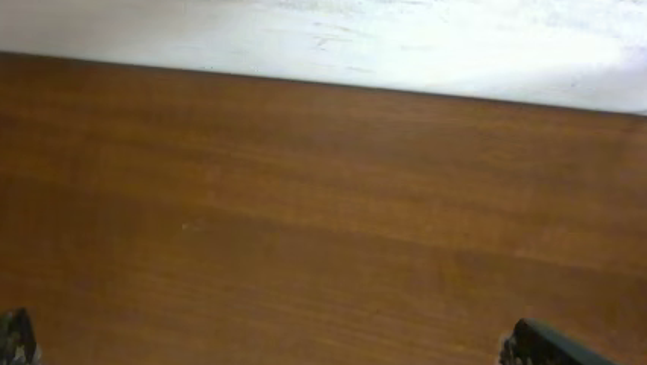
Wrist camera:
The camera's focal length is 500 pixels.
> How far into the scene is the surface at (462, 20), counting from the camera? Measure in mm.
396
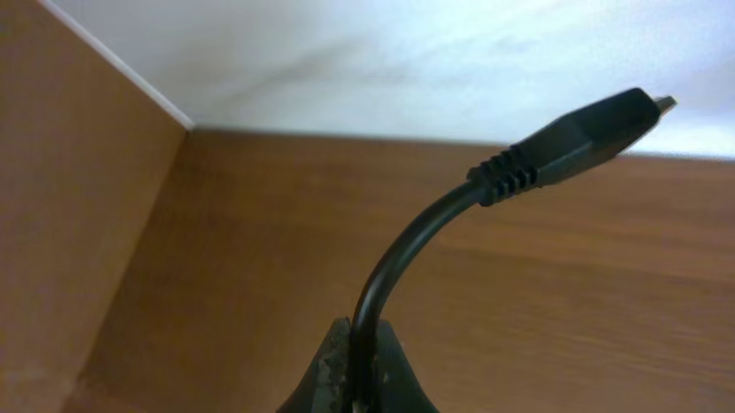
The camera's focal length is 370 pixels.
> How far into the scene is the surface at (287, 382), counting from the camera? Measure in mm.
453
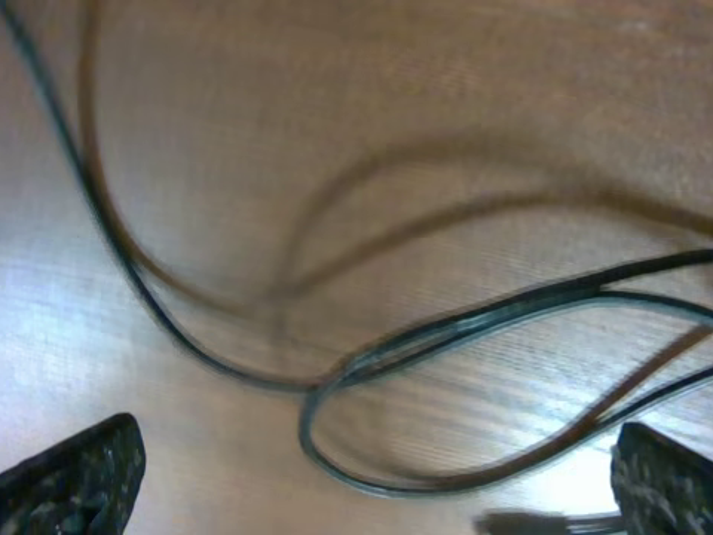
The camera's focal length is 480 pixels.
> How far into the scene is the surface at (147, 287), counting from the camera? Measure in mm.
224
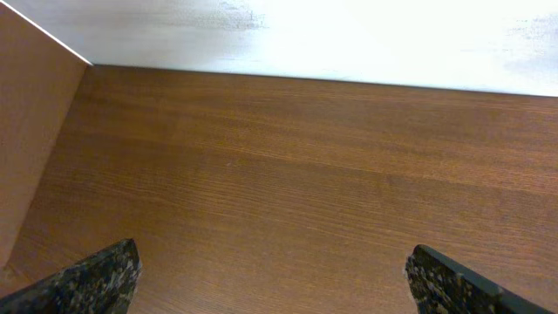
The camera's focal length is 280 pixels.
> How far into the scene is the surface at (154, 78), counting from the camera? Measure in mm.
563
